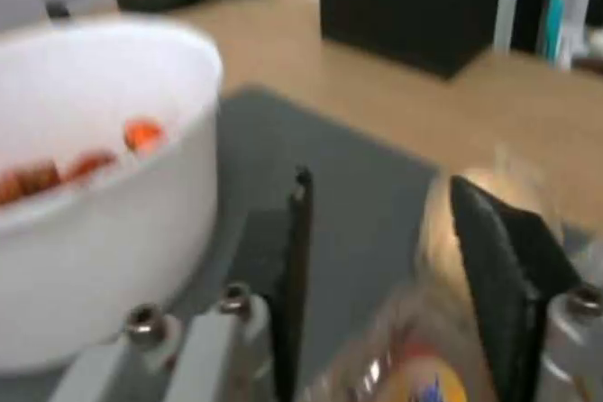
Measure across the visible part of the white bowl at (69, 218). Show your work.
Physical size ≈ 22.3 cm
Edges: (69, 25), (69, 357)
Size in pixels = 357 - 25 = 332 px
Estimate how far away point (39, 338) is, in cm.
23.7
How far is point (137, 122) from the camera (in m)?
0.361
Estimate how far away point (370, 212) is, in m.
0.345
